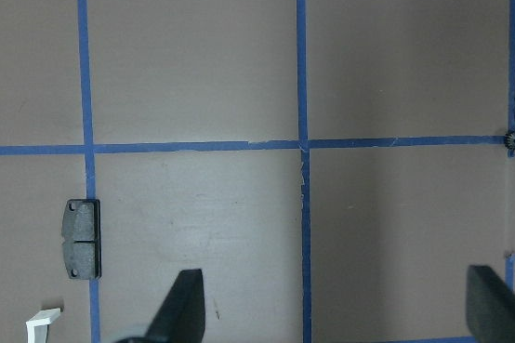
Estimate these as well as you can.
Still short of the small black bearing gear located at (514, 138) after the jaws advance 0.5 metres straight ahead? Reply YES or NO.
NO
Sideways distance, fingertips to the small black bearing gear located at (514, 138), in meters?
Best guess: 0.234 metres right.
